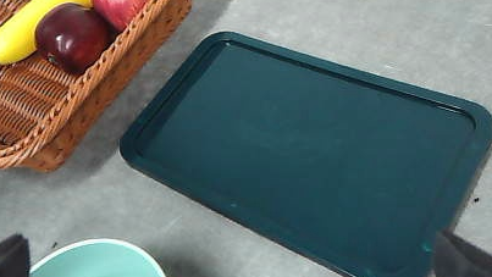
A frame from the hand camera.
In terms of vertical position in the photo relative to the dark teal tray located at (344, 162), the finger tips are further down.
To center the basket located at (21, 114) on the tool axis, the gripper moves 19.6 cm to the left and 11.2 cm down.
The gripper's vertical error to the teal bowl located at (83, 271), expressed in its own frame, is 15.5 cm down.
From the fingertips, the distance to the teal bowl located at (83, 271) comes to 27.2 cm.
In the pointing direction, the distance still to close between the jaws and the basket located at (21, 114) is 38.1 cm.
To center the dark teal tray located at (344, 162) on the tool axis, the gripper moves 8.5 cm to the right and 10.8 cm down.
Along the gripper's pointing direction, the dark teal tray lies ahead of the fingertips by 26.6 cm.
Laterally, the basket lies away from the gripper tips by 19.6 cm to the left.
